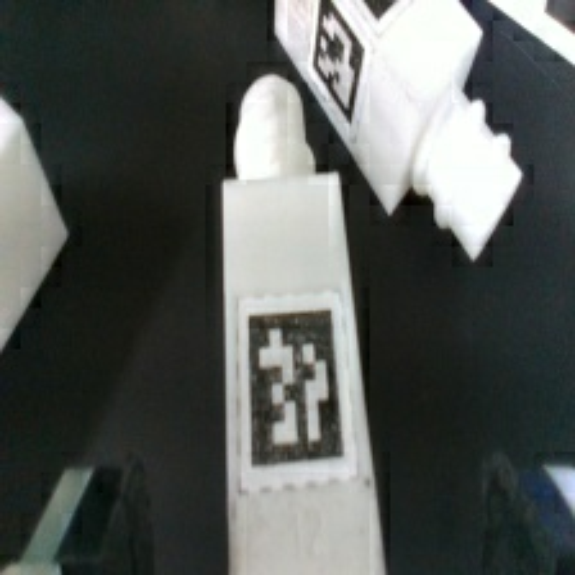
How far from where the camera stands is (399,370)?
4.85 inches

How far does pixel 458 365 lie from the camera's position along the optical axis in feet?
0.41

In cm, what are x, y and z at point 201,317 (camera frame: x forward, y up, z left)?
(12.3, -0.6, 2.7)

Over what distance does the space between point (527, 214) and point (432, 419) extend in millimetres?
61

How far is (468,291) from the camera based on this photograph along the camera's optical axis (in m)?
0.13

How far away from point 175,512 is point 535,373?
110 millimetres

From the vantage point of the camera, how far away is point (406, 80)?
118 millimetres

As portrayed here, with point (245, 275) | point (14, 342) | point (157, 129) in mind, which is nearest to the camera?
point (245, 275)

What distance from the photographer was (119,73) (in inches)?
5.78

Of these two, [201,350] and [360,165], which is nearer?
[201,350]

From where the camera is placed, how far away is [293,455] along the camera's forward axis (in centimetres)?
8.2

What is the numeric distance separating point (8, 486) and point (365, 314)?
0.334 ft

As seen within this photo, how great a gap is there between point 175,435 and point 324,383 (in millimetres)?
47

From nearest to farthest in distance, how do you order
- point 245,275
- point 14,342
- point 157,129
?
point 245,275 → point 14,342 → point 157,129

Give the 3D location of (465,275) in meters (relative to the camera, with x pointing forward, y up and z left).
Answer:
(0.135, 0.001, -0.058)

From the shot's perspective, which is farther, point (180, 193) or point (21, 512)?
point (180, 193)

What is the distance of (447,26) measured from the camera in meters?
0.12

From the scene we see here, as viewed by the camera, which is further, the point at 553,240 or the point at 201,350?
the point at 553,240

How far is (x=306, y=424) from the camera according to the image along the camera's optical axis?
0.277 ft

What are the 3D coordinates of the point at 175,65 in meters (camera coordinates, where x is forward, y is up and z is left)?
(0.150, 0.045, 0.043)

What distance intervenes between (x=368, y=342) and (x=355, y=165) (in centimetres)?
3.9

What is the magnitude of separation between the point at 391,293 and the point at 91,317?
92 mm

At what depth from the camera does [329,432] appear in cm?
8.4
